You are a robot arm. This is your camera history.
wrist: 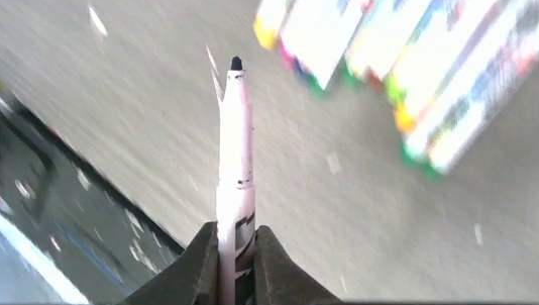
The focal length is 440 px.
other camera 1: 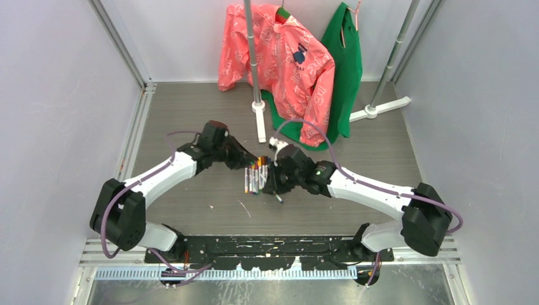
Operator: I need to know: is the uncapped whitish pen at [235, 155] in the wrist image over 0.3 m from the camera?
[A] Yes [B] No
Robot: [B]
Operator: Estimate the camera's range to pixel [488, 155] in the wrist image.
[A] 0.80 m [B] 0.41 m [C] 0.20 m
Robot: [C]
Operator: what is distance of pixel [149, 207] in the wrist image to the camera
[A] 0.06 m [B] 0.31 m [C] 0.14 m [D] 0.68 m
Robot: [B]
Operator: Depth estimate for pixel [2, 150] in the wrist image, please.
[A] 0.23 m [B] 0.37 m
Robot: [B]
